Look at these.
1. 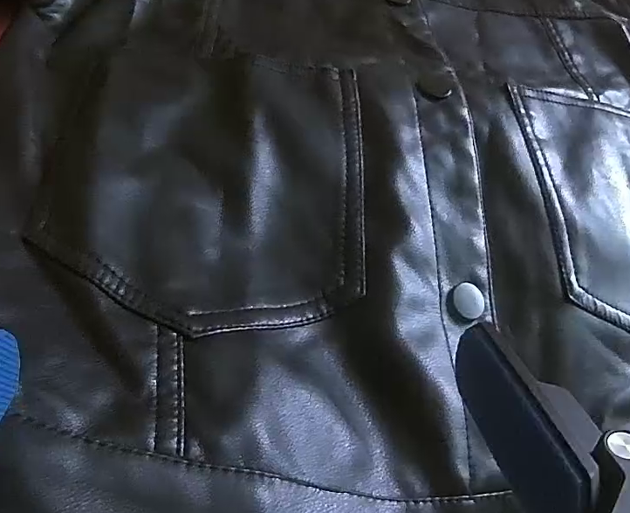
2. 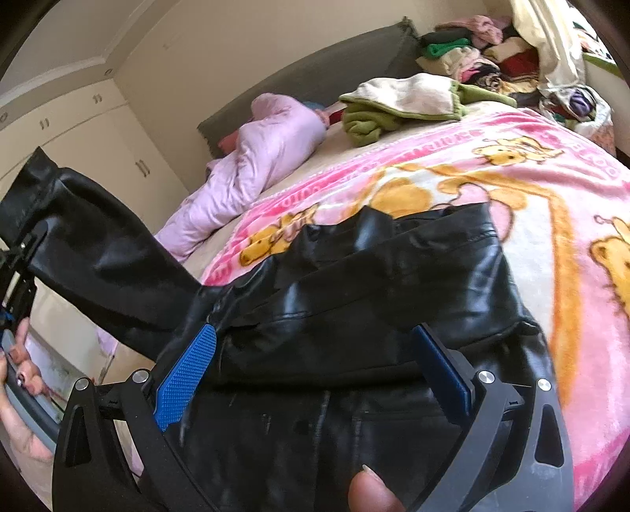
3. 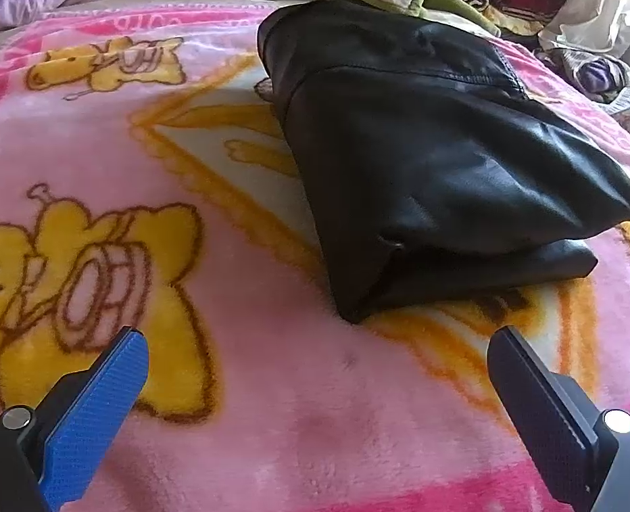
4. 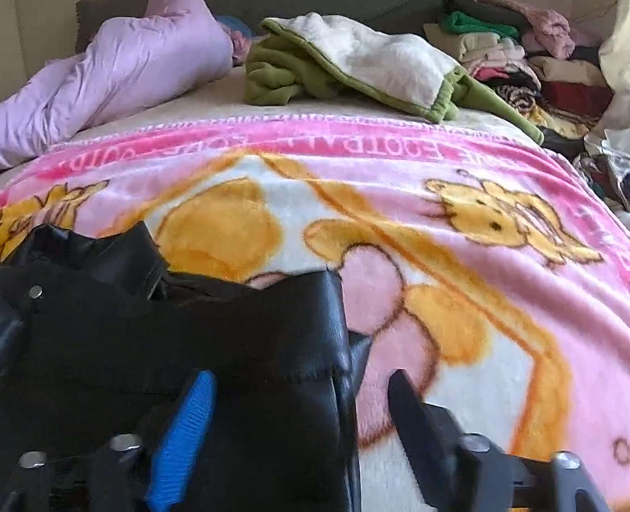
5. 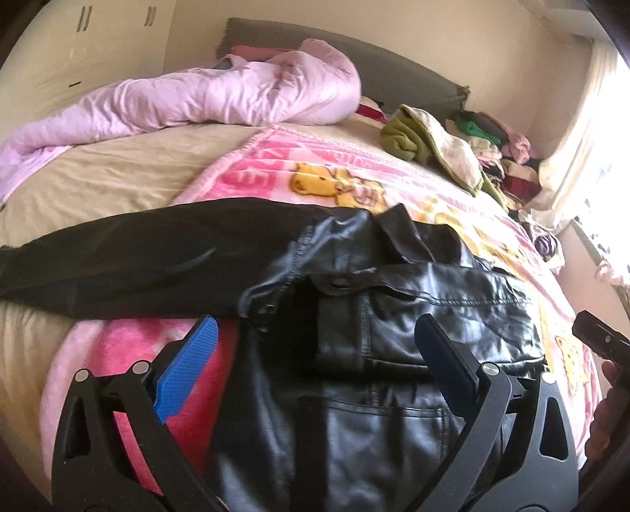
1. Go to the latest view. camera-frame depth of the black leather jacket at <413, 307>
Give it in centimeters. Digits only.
23.4
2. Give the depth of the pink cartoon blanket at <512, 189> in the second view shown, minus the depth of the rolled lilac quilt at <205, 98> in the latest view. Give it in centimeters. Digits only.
-23.2
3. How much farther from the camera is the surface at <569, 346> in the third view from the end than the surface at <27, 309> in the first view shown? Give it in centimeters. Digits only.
7.9
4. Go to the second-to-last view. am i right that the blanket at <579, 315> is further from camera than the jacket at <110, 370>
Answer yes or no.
yes
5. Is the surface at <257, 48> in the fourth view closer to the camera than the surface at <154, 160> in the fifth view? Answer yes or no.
no
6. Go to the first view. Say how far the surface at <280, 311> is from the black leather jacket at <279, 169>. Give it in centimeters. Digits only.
6.5
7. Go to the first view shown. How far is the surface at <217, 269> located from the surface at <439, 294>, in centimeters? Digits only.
8.8
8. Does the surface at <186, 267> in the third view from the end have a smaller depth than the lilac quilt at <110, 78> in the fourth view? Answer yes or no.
yes
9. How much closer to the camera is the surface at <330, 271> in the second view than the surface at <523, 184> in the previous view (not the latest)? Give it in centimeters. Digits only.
9.4
